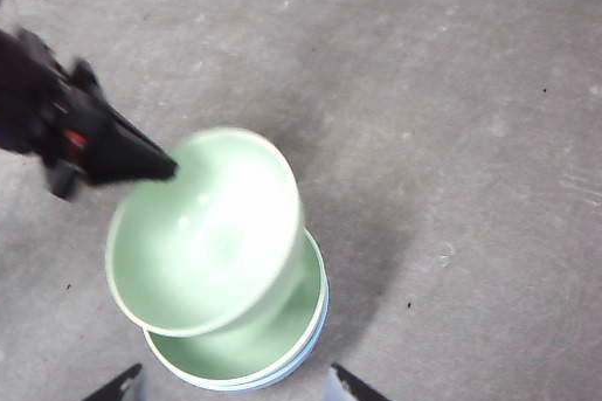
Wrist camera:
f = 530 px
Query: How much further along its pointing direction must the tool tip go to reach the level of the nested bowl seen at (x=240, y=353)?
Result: 21.8 cm
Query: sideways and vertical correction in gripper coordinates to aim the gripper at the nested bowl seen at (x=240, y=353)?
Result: right 0.3 cm, then down 11.8 cm
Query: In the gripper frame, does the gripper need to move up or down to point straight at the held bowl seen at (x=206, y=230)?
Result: down
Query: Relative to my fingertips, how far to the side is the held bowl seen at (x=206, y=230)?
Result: left 2.1 cm
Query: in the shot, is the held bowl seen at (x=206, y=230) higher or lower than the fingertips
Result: higher
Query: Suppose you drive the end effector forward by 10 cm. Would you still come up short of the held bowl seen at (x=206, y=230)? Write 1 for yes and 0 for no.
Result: 1
